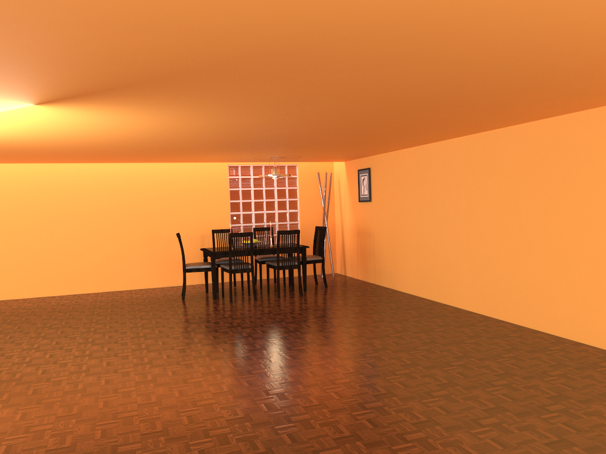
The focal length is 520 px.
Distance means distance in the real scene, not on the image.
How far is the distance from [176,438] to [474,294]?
11.3 feet

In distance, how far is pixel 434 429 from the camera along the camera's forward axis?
252 cm

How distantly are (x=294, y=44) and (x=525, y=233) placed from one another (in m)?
3.15

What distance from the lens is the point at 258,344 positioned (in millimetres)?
4179

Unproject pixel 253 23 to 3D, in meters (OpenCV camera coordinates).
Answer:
(-0.17, -0.68, 1.76)

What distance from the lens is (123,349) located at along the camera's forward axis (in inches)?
164

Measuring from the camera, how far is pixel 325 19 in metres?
1.75

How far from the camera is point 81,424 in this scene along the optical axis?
272 cm

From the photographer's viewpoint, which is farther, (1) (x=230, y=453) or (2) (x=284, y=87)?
(2) (x=284, y=87)

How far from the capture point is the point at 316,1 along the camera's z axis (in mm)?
1588

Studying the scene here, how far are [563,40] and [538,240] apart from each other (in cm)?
252

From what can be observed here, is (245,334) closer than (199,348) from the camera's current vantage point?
No

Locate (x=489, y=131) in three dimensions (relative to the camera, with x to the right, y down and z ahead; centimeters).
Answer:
(169, -87, 476)

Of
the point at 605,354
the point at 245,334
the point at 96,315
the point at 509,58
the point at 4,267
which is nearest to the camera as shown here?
the point at 509,58

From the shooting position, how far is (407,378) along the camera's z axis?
3.25 meters

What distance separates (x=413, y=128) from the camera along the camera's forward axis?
4.45 metres

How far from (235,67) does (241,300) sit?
166 inches

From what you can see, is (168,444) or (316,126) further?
(316,126)

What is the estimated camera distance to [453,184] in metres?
5.32

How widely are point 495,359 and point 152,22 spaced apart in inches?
119

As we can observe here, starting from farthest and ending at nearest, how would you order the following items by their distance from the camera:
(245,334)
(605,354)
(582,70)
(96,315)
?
(96,315) > (245,334) > (605,354) > (582,70)

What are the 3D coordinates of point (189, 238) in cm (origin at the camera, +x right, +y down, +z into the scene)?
(-163, 16, 750)

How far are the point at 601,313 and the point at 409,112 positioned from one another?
6.50 ft
